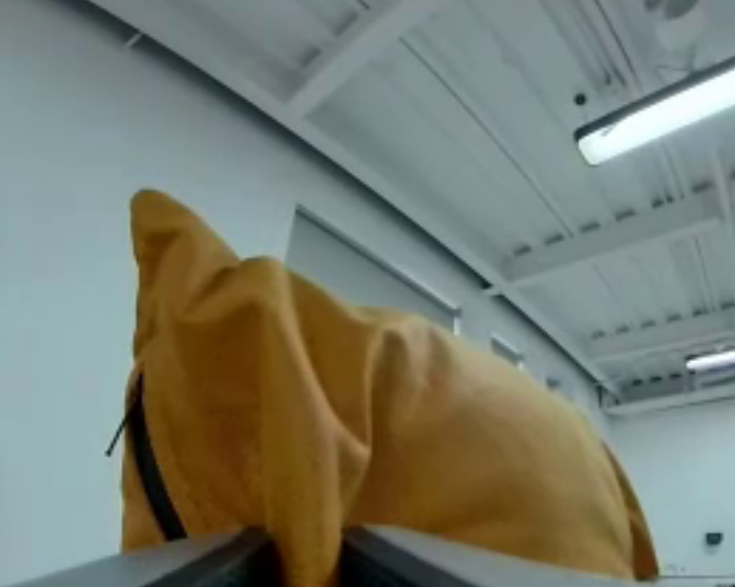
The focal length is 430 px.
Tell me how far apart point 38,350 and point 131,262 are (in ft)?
1.40

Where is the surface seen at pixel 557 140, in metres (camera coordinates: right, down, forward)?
(0.992, -0.792, 2.121)

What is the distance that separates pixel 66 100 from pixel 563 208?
262.4 centimetres

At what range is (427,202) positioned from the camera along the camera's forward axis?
249.7cm

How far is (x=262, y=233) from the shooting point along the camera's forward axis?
176.4 cm

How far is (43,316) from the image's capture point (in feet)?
3.37

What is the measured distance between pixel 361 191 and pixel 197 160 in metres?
0.99

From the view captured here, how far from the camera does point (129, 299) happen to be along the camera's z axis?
1.25 m

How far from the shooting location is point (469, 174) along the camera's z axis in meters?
2.41

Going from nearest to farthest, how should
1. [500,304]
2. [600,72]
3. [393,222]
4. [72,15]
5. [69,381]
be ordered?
[69,381] < [72,15] < [600,72] < [393,222] < [500,304]

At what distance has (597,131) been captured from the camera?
1626 mm

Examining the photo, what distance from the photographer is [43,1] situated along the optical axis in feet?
4.06

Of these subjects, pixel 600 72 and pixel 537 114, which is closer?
pixel 600 72

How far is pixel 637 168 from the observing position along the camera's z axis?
7.220ft

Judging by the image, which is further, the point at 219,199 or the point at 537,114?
the point at 537,114

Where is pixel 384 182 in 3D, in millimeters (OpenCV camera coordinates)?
(94, -580, 2225)

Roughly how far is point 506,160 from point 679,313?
251.7 cm

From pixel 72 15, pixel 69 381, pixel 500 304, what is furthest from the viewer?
pixel 500 304

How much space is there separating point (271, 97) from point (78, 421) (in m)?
1.51

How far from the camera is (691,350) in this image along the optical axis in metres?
3.65

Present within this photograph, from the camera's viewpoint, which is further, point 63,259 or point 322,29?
point 322,29

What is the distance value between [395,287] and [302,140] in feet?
3.41

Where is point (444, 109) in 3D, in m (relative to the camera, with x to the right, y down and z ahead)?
(0.386, -0.901, 2.031)
